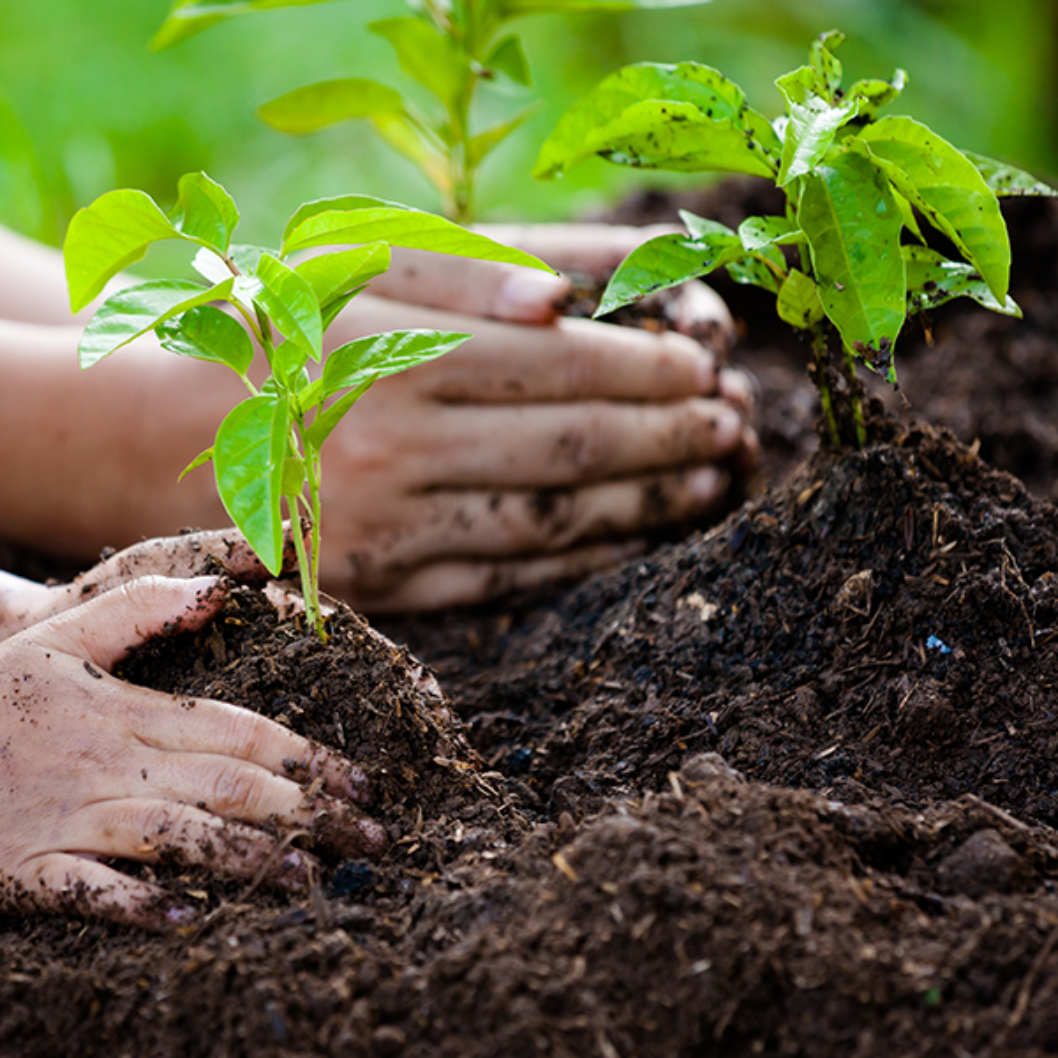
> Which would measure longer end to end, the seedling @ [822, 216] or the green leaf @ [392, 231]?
the seedling
